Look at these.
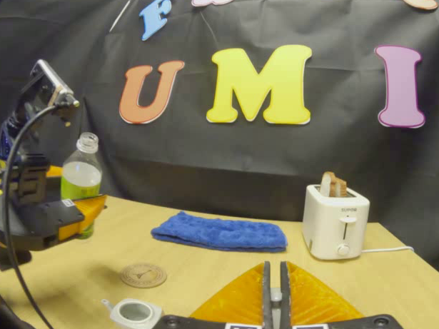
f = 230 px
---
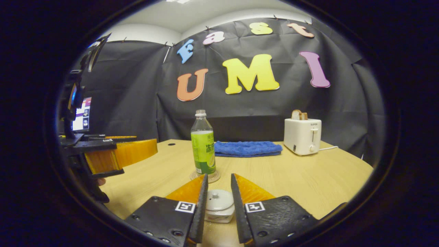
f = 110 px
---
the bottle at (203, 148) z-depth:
265 millimetres.
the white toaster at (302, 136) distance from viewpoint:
325 millimetres.
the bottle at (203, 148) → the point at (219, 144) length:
324 millimetres.
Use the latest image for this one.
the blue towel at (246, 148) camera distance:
474 millimetres.
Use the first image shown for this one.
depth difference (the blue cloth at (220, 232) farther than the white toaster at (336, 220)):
183 millimetres.
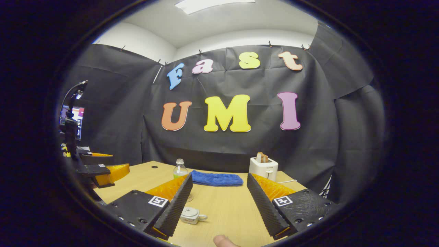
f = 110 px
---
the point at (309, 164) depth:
527 millimetres.
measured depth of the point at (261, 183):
105 millimetres.
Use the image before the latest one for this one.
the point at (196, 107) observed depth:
777 millimetres.
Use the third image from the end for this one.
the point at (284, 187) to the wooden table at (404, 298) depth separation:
432 millimetres.
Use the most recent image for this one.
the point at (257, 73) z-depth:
785 millimetres.
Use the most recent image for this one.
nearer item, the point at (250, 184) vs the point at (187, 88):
The point at (250, 184).
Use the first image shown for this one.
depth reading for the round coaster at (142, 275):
381 millimetres.
